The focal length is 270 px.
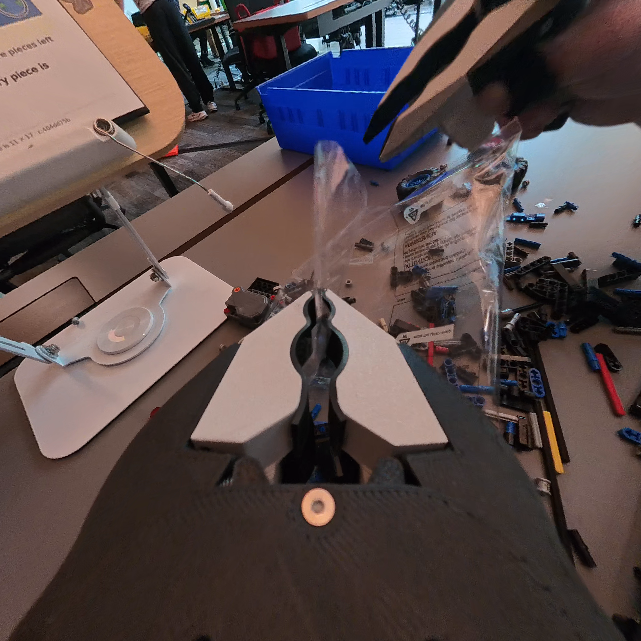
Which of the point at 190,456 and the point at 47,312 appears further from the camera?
the point at 47,312

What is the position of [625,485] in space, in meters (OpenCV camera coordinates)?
(0.186, 0.101, 0.164)

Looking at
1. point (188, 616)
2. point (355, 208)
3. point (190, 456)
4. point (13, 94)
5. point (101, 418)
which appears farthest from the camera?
point (101, 418)

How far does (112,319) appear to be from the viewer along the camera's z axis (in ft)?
1.027

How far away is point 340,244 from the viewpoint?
152mm

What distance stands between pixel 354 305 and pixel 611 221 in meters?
0.294

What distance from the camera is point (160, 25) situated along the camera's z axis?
2.705m

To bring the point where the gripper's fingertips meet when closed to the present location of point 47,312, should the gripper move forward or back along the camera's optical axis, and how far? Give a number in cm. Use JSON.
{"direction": "forward", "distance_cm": 20.8}

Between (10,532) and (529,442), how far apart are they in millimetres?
388

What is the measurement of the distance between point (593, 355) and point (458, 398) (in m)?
0.216

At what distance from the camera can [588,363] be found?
209 millimetres

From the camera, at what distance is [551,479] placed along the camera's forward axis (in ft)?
0.554

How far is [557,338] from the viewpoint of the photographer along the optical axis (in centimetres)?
22.5

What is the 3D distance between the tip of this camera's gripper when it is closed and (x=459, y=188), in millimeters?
152

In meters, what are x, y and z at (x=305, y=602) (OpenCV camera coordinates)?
(-0.002, 0.041, 0.039)

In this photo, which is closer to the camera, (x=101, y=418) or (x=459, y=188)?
(x=459, y=188)

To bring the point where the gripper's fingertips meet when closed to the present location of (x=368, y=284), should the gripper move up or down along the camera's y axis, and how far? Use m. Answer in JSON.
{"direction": "up", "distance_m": 0.023}

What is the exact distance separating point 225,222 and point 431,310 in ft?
1.121

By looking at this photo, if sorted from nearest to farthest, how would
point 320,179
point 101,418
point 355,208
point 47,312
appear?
point 320,179
point 355,208
point 101,418
point 47,312

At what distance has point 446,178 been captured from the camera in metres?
0.222

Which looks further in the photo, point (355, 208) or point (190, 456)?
point (355, 208)

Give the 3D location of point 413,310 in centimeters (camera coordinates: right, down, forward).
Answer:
(8.6, -0.9, 24.8)

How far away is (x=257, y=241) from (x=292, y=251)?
0.202 feet

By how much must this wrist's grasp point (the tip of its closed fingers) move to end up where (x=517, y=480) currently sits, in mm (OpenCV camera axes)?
(41, 49, -95)

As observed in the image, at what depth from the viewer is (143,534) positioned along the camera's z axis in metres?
0.046

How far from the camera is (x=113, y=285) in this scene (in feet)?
1.221

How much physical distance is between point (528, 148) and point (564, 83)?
11.72 inches
